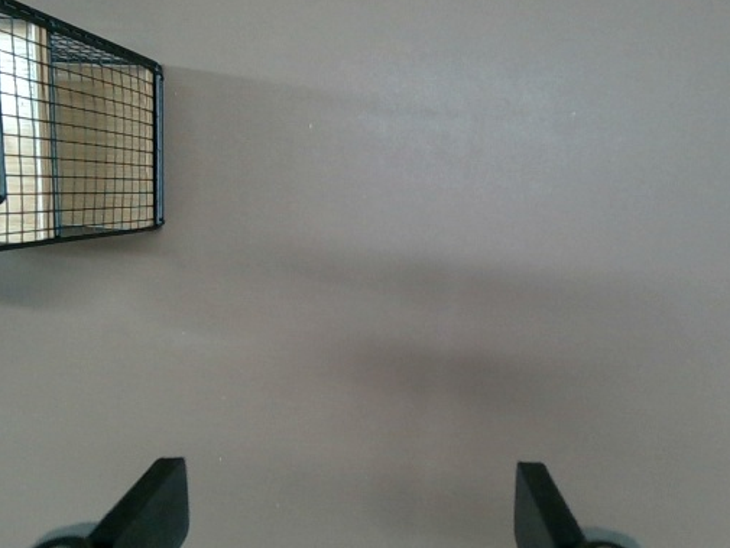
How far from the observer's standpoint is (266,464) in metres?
0.589

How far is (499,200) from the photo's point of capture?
50.5 centimetres

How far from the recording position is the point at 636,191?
0.484 m

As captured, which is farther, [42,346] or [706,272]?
[42,346]

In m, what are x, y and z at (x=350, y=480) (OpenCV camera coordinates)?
(-0.014, 0.213, 0.576)

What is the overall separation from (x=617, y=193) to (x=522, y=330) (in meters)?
0.151

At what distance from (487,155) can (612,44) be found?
14.0 cm

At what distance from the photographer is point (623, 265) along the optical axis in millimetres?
496

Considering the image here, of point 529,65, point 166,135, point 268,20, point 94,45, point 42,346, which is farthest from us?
point 42,346

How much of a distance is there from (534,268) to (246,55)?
0.332 meters

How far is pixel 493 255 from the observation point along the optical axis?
514 mm

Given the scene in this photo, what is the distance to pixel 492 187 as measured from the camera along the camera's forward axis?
50.5 centimetres

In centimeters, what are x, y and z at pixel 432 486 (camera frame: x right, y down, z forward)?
(6.9, 21.5, 56.1)

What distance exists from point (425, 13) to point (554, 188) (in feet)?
0.634

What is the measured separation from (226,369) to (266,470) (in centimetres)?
11.6

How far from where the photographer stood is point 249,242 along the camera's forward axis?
0.554m

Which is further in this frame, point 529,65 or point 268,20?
point 268,20

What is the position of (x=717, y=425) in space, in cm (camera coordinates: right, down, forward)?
(33.1, 14.3, 50.4)

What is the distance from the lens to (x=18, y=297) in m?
0.607

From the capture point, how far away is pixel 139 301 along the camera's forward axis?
0.584 metres

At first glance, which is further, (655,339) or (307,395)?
(307,395)

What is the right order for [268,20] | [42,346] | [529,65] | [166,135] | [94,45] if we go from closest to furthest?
[94,45] → [529,65] → [268,20] → [166,135] → [42,346]

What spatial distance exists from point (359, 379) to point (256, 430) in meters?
0.124
